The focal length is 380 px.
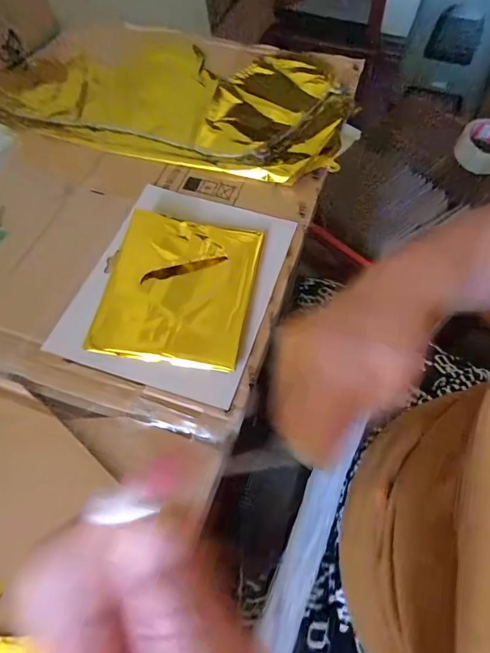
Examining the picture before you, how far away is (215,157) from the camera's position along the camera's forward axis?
0.409m

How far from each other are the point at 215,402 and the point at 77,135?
35.9 centimetres

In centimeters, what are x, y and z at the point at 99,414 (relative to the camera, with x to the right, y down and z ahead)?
(-11.1, 6.7, 31.3)

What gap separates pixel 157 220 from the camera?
36.4cm

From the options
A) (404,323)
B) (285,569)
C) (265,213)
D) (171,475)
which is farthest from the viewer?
(285,569)

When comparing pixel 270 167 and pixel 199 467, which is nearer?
pixel 199 467

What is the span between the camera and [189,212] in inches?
14.81

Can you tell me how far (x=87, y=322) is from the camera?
34.3 cm

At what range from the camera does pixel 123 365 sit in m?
0.322

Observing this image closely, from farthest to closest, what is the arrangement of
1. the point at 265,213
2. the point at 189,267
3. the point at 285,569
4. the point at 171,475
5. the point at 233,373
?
1. the point at 285,569
2. the point at 265,213
3. the point at 189,267
4. the point at 233,373
5. the point at 171,475

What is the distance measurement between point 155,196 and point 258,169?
0.364ft

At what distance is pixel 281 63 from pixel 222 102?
0.109 meters

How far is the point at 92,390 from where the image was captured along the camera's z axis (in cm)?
32.0

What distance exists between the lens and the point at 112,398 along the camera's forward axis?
0.315m

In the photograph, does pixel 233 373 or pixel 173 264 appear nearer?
pixel 233 373

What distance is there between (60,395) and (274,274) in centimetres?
20.2

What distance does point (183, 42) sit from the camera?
0.596 meters

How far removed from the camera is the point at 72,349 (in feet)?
1.095

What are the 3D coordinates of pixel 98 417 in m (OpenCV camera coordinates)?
(-0.111, 0.068, 0.312)

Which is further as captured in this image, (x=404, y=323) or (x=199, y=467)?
(x=199, y=467)

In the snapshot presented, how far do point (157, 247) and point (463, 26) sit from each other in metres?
2.026

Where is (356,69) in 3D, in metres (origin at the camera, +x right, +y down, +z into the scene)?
(0.151, -0.348, 0.471)

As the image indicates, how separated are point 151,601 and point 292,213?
1.104 feet
